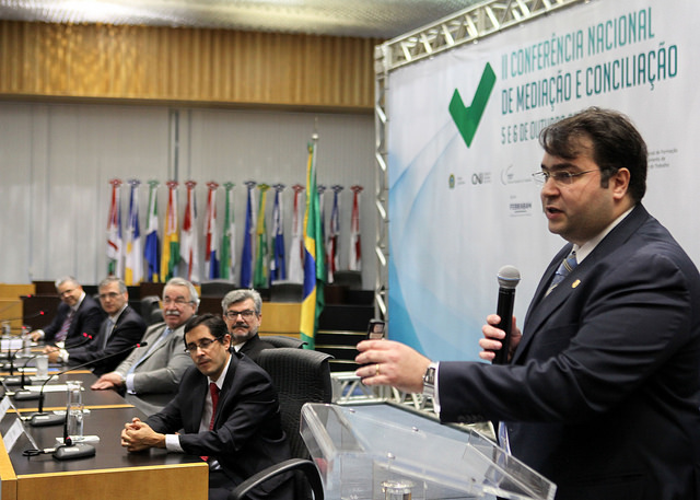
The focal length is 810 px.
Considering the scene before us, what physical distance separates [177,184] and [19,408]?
352 inches

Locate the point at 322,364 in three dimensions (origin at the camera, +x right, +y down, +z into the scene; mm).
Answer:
(-116, 476, 3355)

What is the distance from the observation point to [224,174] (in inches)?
509

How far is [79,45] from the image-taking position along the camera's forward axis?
12.0m

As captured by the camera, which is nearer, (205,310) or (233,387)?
(233,387)

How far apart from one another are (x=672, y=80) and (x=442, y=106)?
2677mm

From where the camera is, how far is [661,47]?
439 cm

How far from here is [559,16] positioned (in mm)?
5289

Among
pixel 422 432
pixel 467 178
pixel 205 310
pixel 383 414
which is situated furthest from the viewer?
pixel 205 310

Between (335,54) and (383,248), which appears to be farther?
(335,54)

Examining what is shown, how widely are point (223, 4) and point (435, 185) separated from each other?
5.31m

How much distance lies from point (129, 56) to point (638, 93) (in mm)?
9196

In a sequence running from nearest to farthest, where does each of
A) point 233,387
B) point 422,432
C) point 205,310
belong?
point 422,432
point 233,387
point 205,310

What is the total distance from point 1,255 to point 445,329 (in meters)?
8.57

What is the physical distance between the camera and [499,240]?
5898mm

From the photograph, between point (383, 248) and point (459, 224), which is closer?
point (459, 224)

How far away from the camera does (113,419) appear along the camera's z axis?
3699 millimetres

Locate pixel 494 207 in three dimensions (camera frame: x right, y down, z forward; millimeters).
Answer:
(1067, -314, 5961)

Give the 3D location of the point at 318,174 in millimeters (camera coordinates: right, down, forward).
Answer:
(-504, -1219, 13078)

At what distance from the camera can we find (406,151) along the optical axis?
734 centimetres

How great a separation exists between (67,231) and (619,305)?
12305 millimetres

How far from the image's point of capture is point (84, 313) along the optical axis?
7926 millimetres

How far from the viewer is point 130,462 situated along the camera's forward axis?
9.20ft
